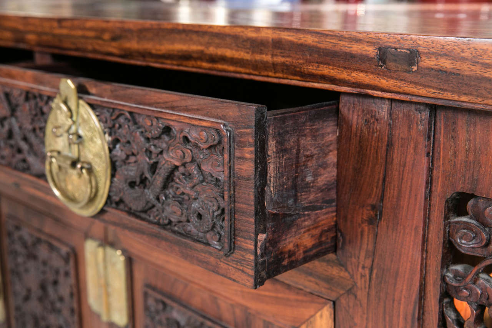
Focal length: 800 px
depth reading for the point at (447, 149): 450 millimeters
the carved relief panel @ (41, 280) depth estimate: 781 millimeters
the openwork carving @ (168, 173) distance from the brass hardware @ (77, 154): 95 millimeters
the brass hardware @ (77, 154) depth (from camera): 564 millimeters
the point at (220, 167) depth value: 464 millimeters
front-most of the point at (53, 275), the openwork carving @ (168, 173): The openwork carving @ (168, 173)
